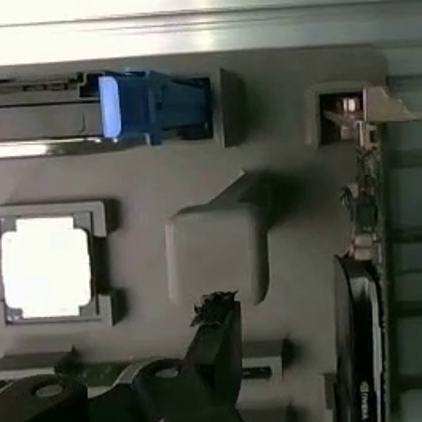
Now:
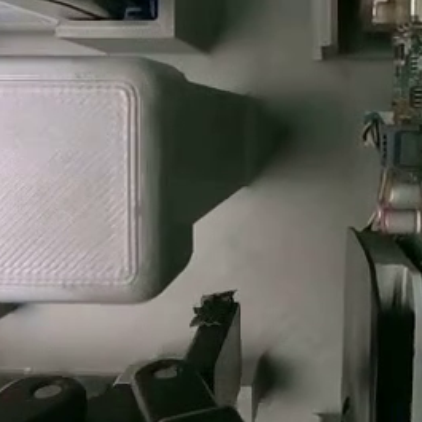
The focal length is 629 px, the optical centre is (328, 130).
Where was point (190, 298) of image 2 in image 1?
hidden
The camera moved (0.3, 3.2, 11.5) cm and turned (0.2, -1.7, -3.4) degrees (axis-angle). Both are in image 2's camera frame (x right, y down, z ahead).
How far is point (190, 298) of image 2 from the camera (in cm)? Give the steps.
Same point in image 1: hidden, so can't triangulate
Estimated depth ≈ 21.1 cm
